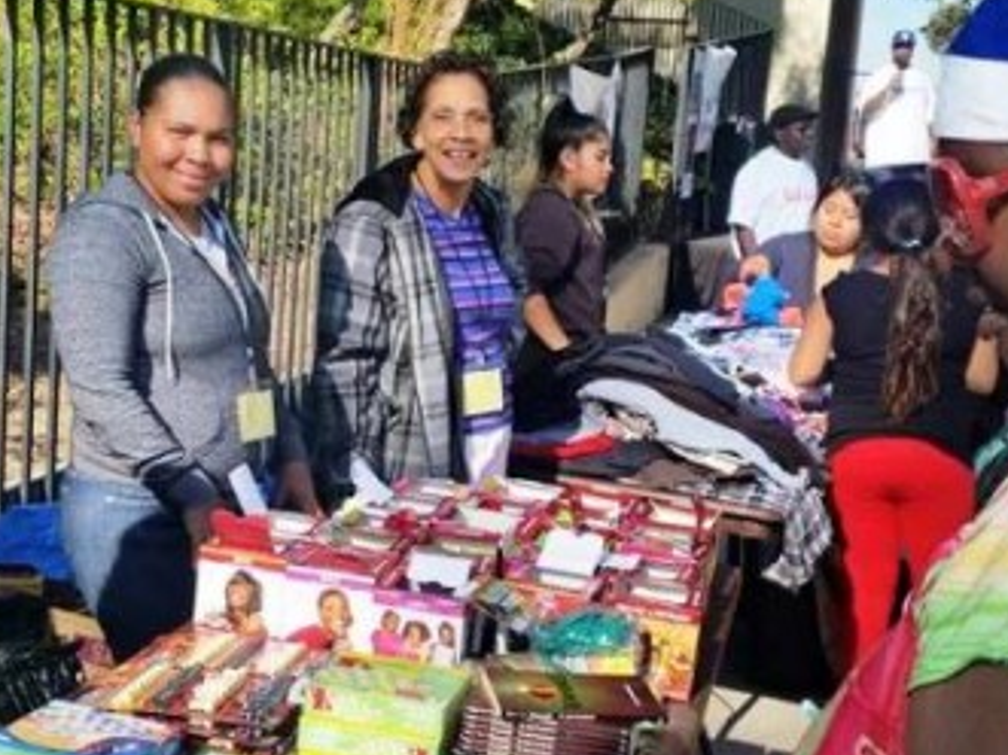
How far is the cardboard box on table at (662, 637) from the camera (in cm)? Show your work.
Opposite edges: (660, 590), (661, 699)
Actual size ≈ 17.5 cm
Size in the image = √((661 − 660)² + (699 − 590)²) = 109 px
Focal length ≈ 1680 px
Distance = focal length × actual size ÷ size in the image = 1680 × 17.5 ÷ 109 = 269.7 cm
